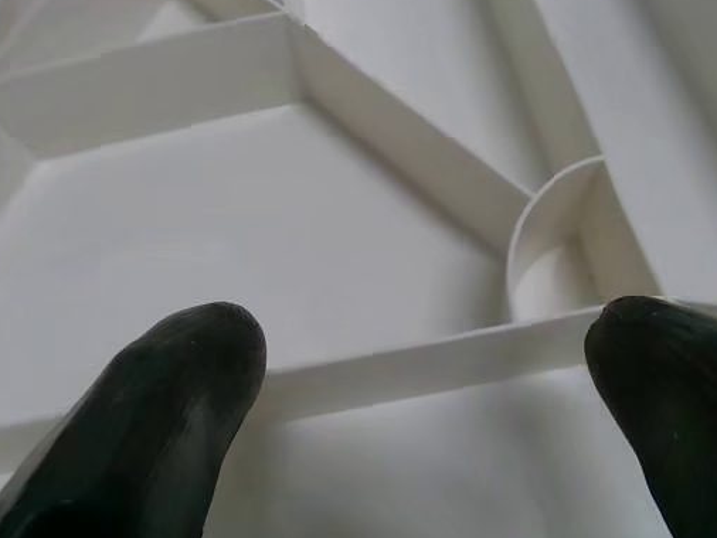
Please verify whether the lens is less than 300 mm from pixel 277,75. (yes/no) yes
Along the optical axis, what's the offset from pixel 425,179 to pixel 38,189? approximately 27 mm
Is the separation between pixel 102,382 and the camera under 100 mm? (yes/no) yes
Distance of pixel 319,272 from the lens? approximately 146 mm
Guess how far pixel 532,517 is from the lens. approximately 106 mm
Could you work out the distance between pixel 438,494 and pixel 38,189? approximately 147 mm
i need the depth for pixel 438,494 approximately 112 mm
